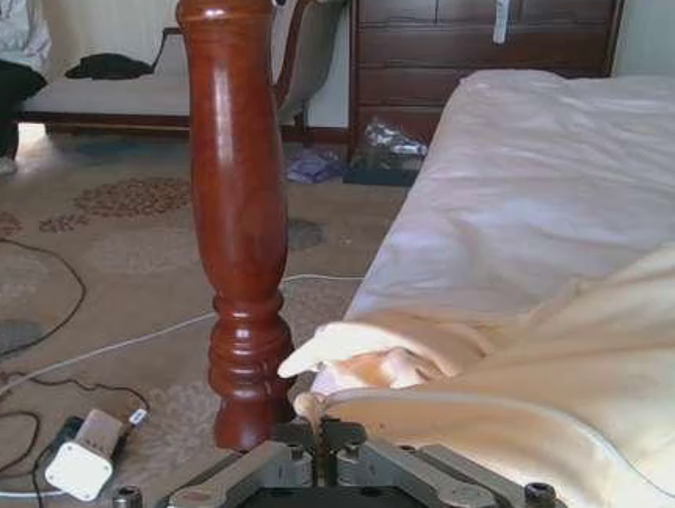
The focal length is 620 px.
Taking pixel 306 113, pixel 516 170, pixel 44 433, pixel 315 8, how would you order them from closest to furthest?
1. pixel 516 170
2. pixel 44 433
3. pixel 315 8
4. pixel 306 113

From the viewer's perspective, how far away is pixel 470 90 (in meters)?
1.383

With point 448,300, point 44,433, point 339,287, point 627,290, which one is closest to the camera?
point 627,290

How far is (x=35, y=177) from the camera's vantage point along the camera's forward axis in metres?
3.013

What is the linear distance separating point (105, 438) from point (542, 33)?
2.542 meters

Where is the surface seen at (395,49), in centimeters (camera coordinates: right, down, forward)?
(26.6, -96.0, 300.3)

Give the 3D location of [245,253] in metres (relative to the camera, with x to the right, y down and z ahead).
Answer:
(-0.094, -0.001, 0.623)

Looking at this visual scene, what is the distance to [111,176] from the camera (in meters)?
3.052

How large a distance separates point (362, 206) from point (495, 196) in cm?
197.5

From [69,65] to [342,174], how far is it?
2064 millimetres

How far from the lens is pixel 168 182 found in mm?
2943

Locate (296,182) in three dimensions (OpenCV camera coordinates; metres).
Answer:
(-0.198, -0.337, 2.963)

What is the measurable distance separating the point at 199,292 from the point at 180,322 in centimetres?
18.8

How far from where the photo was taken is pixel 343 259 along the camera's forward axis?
84.09 inches

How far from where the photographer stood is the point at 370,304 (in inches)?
20.21

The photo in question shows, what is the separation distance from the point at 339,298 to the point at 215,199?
4.208 feet

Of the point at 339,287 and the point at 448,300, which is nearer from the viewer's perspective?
the point at 448,300

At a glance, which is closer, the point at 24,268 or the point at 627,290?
the point at 627,290

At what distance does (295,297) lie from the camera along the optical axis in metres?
1.860

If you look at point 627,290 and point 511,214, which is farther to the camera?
point 511,214

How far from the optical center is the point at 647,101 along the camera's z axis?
1236 mm

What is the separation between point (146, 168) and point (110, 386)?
6.503 ft

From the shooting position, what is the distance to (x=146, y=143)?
3.692 metres
